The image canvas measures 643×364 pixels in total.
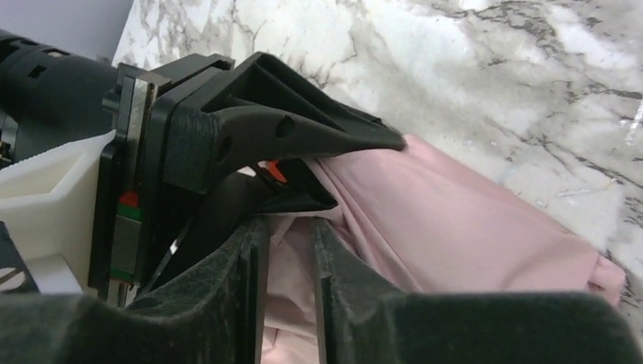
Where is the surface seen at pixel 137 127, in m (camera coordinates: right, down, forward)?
(-0.049, -0.014, 0.103)

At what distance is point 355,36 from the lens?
23.8cm

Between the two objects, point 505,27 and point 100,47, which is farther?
point 100,47

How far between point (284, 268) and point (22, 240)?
0.324ft

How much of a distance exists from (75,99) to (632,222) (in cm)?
19.4

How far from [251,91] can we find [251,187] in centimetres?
4.0

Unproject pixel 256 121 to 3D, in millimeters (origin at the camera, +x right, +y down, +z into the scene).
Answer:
(-20, -18, 118)

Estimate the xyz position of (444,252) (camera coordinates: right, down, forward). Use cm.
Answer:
(4.3, 2.5, 14.5)

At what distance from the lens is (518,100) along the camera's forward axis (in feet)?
0.562

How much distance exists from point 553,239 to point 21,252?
154 millimetres

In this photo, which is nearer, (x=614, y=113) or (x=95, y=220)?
(x=95, y=220)

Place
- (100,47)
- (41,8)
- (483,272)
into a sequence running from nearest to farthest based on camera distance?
(483,272), (41,8), (100,47)

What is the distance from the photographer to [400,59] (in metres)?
0.214

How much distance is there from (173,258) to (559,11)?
0.175 meters

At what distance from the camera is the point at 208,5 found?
1.211 ft

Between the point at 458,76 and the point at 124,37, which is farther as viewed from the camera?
the point at 124,37

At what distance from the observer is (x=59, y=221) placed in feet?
0.288

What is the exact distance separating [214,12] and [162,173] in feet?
0.996

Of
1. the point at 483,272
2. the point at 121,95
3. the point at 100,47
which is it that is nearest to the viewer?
the point at 121,95

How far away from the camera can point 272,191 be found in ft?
0.558

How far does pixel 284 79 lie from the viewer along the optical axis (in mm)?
183

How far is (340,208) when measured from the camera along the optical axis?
0.533ft

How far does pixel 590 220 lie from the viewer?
151mm
